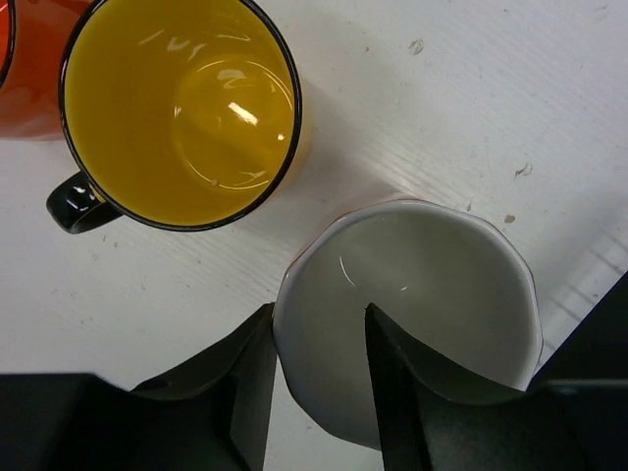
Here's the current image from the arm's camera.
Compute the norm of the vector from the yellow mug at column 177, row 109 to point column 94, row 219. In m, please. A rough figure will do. roughly 0.07 meters
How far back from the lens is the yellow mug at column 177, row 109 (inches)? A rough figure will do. Approximately 8 inches.
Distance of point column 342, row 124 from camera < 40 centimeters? Yes
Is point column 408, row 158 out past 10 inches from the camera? No
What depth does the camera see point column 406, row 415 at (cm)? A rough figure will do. Point column 406, row 415 sits about 6 centimeters away.
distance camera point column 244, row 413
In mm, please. Point column 244, row 413 sits about 83 millimeters away.
